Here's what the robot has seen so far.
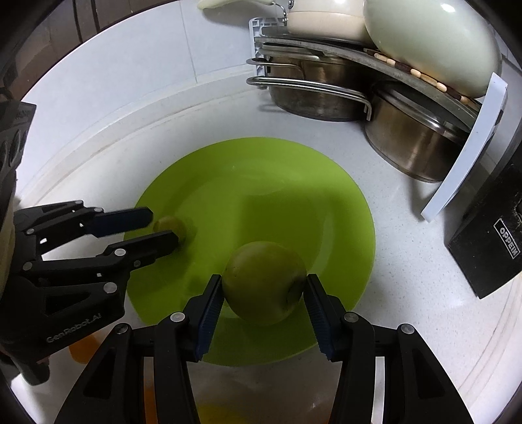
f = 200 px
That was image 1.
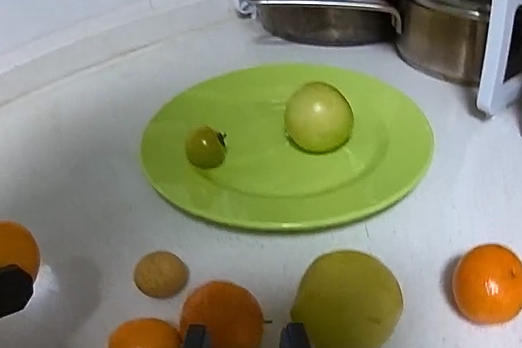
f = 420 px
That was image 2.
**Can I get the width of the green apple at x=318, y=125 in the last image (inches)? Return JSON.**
{"value_in": 1.9}

